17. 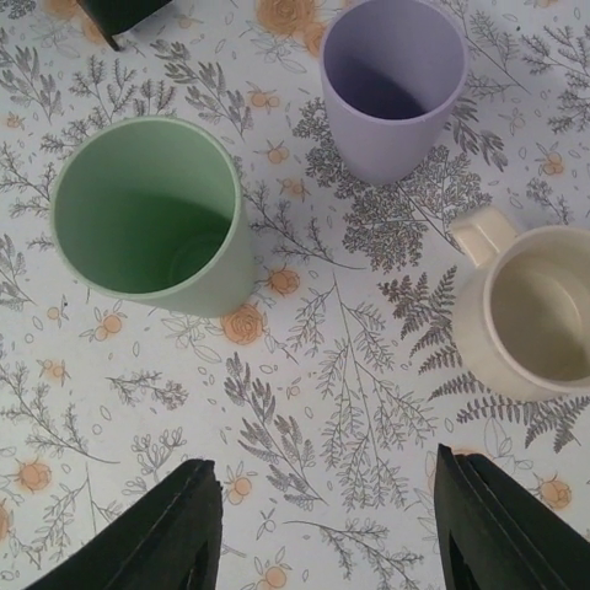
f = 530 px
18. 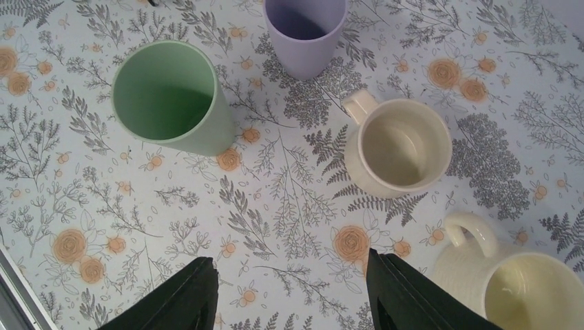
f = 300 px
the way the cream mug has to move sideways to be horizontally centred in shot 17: left.
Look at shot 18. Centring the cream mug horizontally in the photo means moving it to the left.
